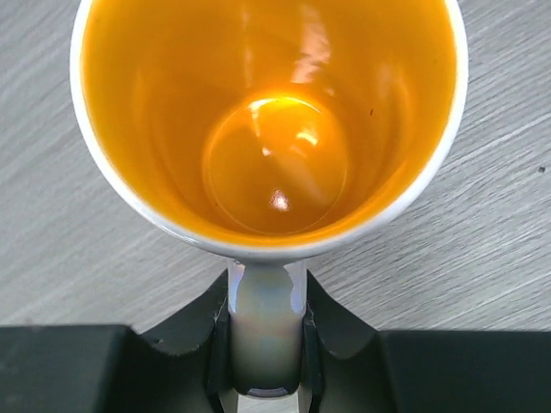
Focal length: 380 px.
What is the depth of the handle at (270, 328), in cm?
9.8
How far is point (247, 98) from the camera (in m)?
0.145
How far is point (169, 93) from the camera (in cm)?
11.3
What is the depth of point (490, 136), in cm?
18.4
